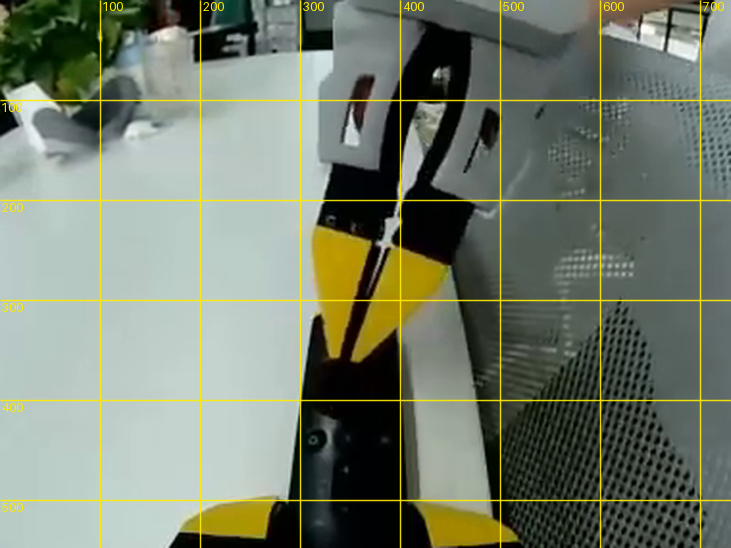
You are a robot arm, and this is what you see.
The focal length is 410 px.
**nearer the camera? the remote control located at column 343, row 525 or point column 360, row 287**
remote control located at column 343, row 525

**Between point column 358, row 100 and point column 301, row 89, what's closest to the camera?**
point column 358, row 100

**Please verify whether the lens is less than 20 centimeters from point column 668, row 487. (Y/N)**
Y.

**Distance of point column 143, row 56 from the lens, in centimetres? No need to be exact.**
47

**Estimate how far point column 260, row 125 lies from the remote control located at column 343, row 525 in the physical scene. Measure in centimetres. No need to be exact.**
47

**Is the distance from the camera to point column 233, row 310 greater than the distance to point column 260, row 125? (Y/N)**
N.

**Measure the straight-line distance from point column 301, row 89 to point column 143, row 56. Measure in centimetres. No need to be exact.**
28

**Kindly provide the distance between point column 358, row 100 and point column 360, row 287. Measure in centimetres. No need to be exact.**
6

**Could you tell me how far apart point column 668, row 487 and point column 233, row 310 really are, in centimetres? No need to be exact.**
21

